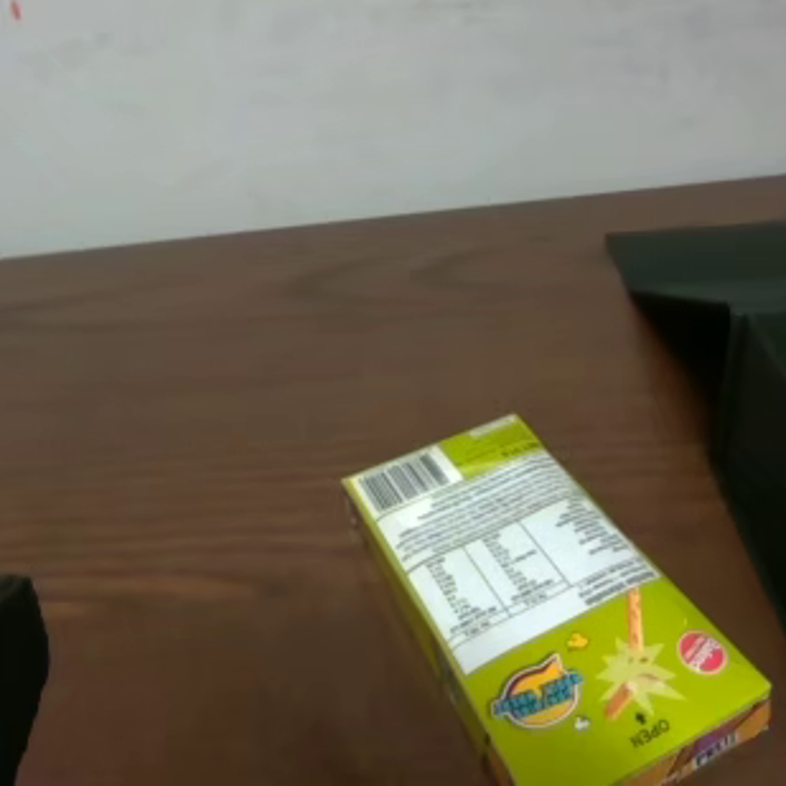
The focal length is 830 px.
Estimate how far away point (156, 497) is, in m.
0.372
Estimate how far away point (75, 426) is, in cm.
42.4
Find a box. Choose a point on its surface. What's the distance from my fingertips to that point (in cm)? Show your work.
Where the fingertips would meet: pixel (410, 622), depth: about 9.5 cm
Box: pixel (604, 688), depth: about 24.1 cm
Forward = object depth - fingertip depth = 24.1 - 9.5 = 14.6 cm
Right of the fingertips: about 5.5 cm
Down from the fingertips: about 7.1 cm
Straight-line distance = sqrt(forward^2 + right^2 + down^2) = sqrt(14.6^2 + 5.5^2 + 7.1^2) = 17.1 cm
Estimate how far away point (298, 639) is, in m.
0.299
